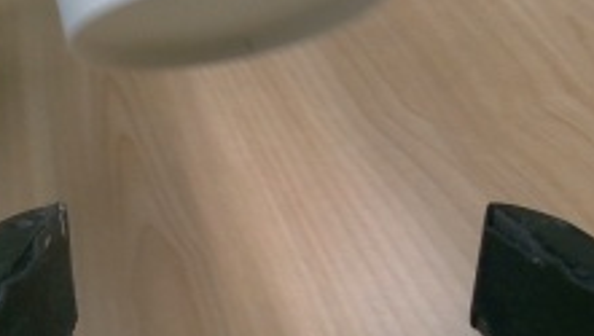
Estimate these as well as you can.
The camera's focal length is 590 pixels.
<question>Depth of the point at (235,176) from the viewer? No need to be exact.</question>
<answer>About 25cm.</answer>
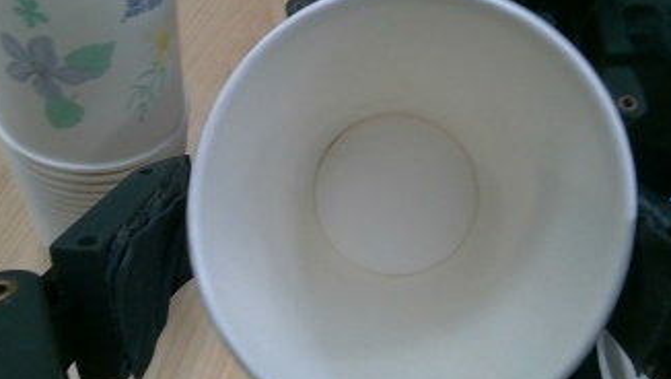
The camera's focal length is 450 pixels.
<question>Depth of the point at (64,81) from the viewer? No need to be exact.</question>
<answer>About 13cm.</answer>
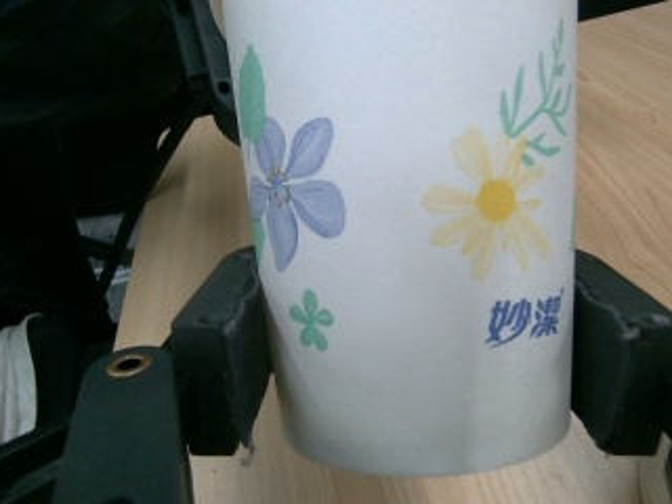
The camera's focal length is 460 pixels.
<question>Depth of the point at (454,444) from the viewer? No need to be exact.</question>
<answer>About 7cm.</answer>
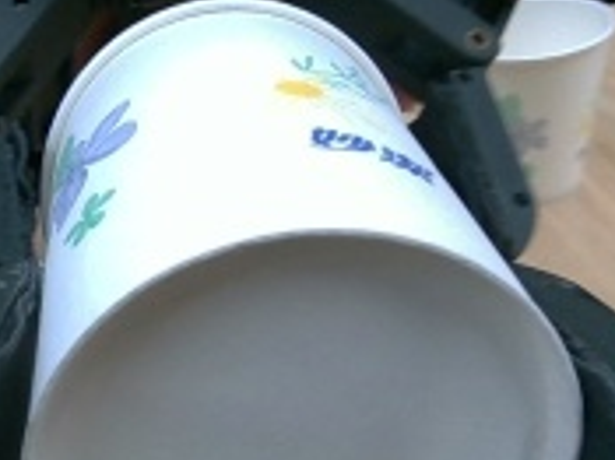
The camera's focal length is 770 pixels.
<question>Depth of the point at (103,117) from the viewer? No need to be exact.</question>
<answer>About 9cm.</answer>
